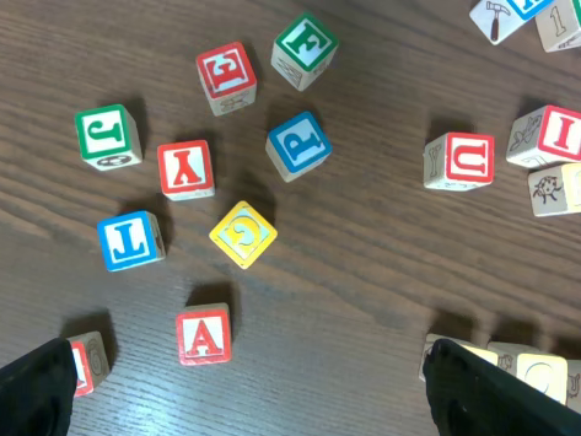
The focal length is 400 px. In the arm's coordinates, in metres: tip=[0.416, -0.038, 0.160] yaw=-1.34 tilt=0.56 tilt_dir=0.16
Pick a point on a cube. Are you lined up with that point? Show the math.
Cube: at (297, 143)
Going straight down, the gripper lands at: (233, 299)
Error right in the picture ~ 0.037 m
Error up in the picture ~ 0.096 m
Picture right, in the arm's axes = (cos(yaw), sin(yaw)) = (cos(-1.34), sin(-1.34)) = (0.229, -0.973)
Picture up, in the arm's axes = (-sin(yaw), cos(yaw)) = (0.973, 0.229)
Move = error right * picture right + error up * picture up = 0.037 * (0.229, -0.973) + 0.096 * (0.973, 0.229) = (0.102, -0.014) m
Goal = tip + move = (0.416, -0.038) + (0.102, -0.014) = (0.518, -0.052) m
Length of the move = sqrt(0.102**2 + (-0.014)**2) = 0.103 m
Lined up (within 0.02 m)? 0.103 >= 0.02, so no
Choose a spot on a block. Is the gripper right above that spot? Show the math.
Block: at (306, 43)
Going straight down, the gripper lands at: (233, 299)
Error right in the picture ~ 0.042 m
Error up in the picture ~ 0.159 m
Picture right, in the arm's axes = (cos(yaw), sin(yaw)) = (cos(-1.34), sin(-1.34)) = (0.229, -0.973)
Picture up, in the arm's axes = (-sin(yaw), cos(yaw)) = (0.973, 0.229)
Move = error right * picture right + error up * picture up = 0.042 * (0.229, -0.973) + 0.159 * (0.973, 0.229) = (0.164, -0.004) m
Goal = tip + move = (0.416, -0.038) + (0.164, -0.004) = (0.580, -0.042) m
Length of the move = sqrt(0.164**2 + (-0.004)**2) = 0.164 m
Lined up (within 0.02 m)? 0.164 >= 0.02, so no
